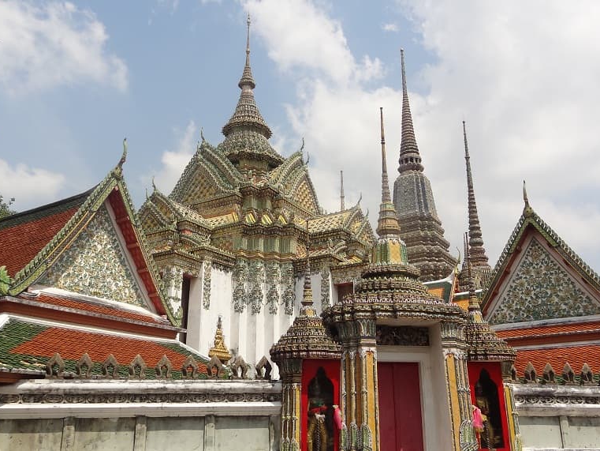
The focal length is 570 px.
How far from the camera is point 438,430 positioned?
25.3 feet

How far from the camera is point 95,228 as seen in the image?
35.6ft

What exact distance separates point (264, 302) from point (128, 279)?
10.6 meters

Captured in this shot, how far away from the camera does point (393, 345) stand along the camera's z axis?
7.95 m

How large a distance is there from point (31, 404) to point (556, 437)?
7155 millimetres

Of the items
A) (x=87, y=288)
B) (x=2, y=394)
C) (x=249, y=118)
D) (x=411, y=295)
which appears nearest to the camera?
(x=2, y=394)

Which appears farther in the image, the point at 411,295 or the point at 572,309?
the point at 572,309

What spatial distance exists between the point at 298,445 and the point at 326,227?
16915 mm

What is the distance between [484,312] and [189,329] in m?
10.4

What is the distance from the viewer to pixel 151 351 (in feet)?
32.6

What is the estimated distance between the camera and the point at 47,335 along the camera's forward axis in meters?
8.48

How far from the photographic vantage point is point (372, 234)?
996 inches

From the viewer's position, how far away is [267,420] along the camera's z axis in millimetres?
7517

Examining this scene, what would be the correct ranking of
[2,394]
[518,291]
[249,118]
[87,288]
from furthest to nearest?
1. [249,118]
2. [518,291]
3. [87,288]
4. [2,394]

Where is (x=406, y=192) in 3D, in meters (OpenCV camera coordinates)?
(6.74, -2.10, 35.74)

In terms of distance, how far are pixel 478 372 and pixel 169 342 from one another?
606cm

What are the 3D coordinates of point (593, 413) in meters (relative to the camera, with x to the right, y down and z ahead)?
(4.44, 2.84, 8.47)

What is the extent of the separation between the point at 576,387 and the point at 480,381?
157 cm

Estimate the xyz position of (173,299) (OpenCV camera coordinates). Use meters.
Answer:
(-4.07, 2.39, 18.42)

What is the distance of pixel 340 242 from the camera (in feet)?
75.5

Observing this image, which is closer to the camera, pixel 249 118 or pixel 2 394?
pixel 2 394

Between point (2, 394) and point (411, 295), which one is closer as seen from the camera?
point (2, 394)

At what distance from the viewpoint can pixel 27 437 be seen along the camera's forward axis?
21.4ft
